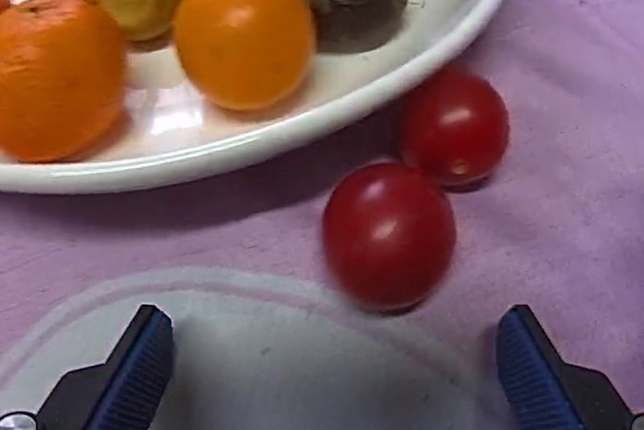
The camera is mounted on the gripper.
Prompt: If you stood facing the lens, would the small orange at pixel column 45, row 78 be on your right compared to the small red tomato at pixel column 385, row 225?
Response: yes

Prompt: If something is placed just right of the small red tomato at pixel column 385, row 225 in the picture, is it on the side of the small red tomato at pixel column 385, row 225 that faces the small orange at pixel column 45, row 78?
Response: no

